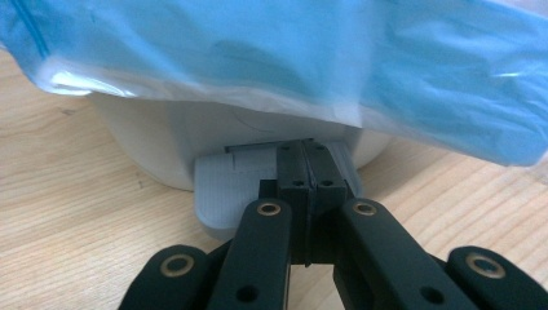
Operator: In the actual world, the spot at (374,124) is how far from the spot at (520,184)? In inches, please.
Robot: around 5.7 in
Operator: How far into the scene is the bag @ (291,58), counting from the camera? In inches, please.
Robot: around 2.1 in
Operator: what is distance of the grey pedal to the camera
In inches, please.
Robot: around 3.7 in
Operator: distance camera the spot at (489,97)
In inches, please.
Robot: around 2.1 in
